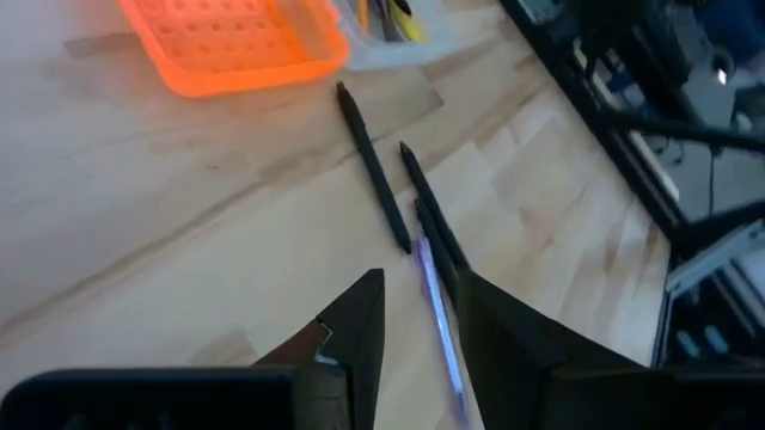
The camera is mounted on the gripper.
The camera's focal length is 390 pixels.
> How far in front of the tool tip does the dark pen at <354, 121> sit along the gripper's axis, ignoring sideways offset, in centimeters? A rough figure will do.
22cm
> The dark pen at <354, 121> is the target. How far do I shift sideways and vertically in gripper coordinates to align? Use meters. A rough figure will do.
left 0.04m, up 0.02m
